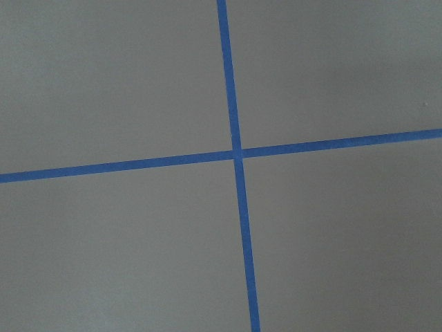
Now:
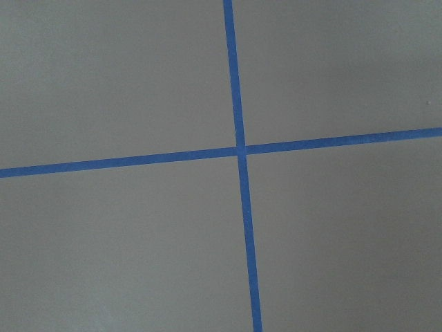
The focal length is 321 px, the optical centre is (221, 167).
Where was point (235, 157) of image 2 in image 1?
[232, 160]
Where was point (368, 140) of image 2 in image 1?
[365, 142]
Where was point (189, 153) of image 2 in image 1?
[185, 157]
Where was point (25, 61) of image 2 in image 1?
[20, 66]
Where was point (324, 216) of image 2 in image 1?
[321, 219]
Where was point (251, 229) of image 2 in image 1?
[248, 233]
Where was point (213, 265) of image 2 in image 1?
[210, 270]
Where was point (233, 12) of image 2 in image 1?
[227, 14]
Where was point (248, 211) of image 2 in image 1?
[245, 215]
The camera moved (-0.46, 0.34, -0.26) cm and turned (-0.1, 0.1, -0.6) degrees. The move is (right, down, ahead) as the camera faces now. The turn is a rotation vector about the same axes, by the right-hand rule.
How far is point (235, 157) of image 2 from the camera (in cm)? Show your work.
Same point in image 1: (232, 160)
Lens distortion: small
With the camera's turn undone = (232, 160) rotated by (0.1, -0.1, 0.6) degrees = (232, 160)
Shift in x = 232 - 235 = -3 px, too small to triangulate
Depth by eye ~ 35.3 cm
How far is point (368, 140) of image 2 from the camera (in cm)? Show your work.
Same point in image 1: (365, 142)
Lens distortion: small
With the camera's turn undone = (365, 142) rotated by (0.1, -0.1, 0.6) degrees = (365, 143)
Shift in x = 365 - 368 = -3 px, too small to triangulate
Depth by eye ~ 34.7 cm
